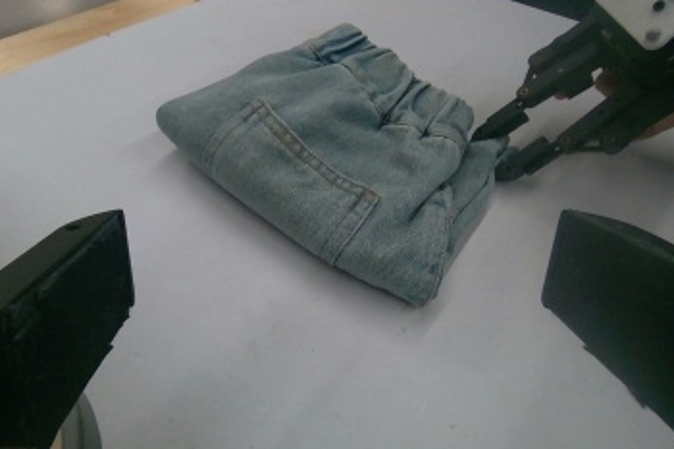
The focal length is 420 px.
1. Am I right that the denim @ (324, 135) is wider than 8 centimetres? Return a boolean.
True
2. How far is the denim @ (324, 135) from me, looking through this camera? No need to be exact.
10 inches
